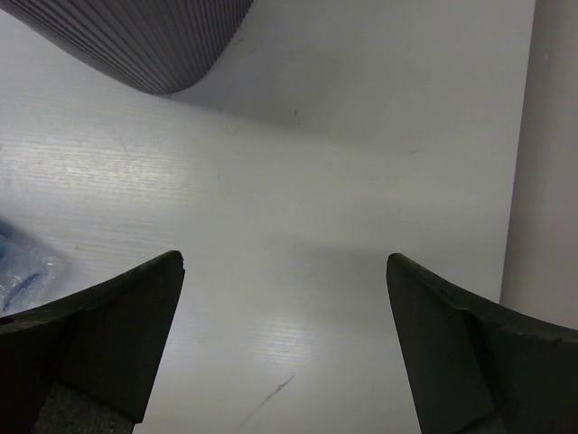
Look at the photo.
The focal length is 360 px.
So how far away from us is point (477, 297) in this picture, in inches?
3.7
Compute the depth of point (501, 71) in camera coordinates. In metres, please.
0.355
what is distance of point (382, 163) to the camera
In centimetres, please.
34.4
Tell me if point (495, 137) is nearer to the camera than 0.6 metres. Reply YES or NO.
YES
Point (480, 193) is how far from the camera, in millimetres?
358
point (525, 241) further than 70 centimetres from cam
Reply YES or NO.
NO
